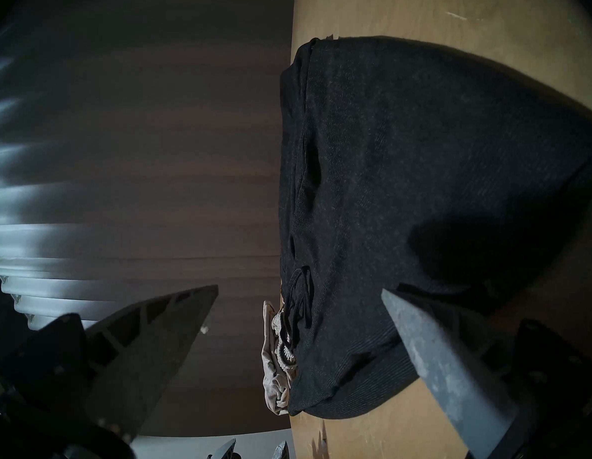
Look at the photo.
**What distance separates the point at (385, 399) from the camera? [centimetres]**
16.0 centimetres or so.

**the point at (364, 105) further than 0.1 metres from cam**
yes

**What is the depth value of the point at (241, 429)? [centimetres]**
Close to 196.3 centimetres.

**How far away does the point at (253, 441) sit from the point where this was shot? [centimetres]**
138.4 centimetres.

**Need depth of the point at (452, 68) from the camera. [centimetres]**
About 8.2 centimetres.

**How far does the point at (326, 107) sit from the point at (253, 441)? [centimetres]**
Just about 190.3 centimetres.

